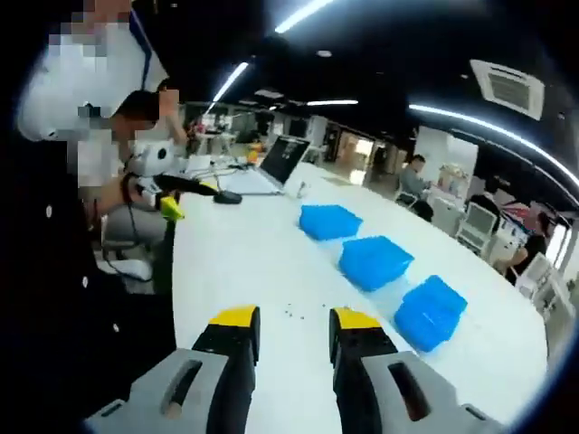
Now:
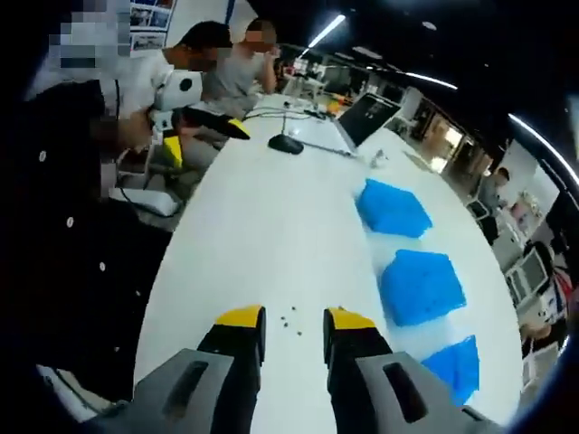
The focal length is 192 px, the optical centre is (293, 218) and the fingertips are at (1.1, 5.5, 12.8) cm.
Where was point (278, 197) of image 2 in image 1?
[240, 238]
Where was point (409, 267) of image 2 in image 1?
[357, 251]
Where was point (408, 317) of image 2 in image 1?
[373, 281]
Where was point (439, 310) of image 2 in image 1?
[395, 272]
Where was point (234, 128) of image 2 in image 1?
[206, 188]
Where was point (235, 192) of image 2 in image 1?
[206, 242]
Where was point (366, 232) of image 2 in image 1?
[316, 244]
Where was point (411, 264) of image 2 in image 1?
[357, 249]
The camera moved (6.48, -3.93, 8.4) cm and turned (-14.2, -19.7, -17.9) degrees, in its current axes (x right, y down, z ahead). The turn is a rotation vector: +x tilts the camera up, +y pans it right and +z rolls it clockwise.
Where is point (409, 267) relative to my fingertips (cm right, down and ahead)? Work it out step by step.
Match in image 1: (357, 251)
Lens distortion: too large to triangulate
Estimated depth ≈ 26.3 cm
Right of the camera ≈ 18.8 cm
Down from the camera ≈ 7.9 cm
Offset = (right, down, depth) − fingertips = (18.8, 7.9, 26.3) − (1.1, 5.5, 12.8) = (17.7, 2.4, 13.5) cm
Between the fingers? no
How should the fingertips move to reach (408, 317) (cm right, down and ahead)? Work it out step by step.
Match in image 1: (373, 281)
Lens distortion: too large to triangulate
Estimated depth ≈ 21.1 cm
Right of the camera ≈ 16.5 cm
Down from the camera ≈ 14.2 cm
Offset = (right, down, depth) − fingertips = (16.5, 14.2, 21.1) − (1.1, 5.5, 12.8) = (15.4, 8.7, 8.3) cm
Between the fingers? no
